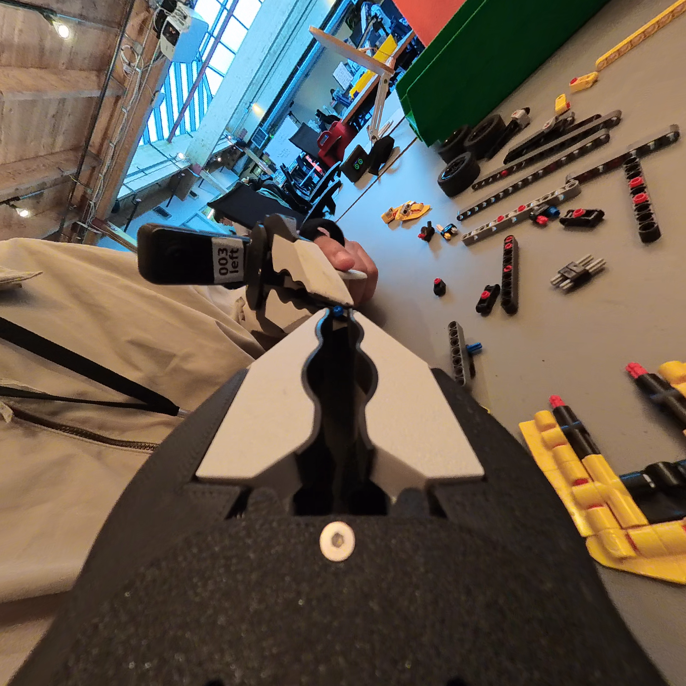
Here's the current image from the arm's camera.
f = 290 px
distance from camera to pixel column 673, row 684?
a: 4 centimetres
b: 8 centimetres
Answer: b
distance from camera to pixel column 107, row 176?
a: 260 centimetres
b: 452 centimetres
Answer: b
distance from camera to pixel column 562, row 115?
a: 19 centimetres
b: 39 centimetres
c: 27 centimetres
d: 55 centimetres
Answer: c
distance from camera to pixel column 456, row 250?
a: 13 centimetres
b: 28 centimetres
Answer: b
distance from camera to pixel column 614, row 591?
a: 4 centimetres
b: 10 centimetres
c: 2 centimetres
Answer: b
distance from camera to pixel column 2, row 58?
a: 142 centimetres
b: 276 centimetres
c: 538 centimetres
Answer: b
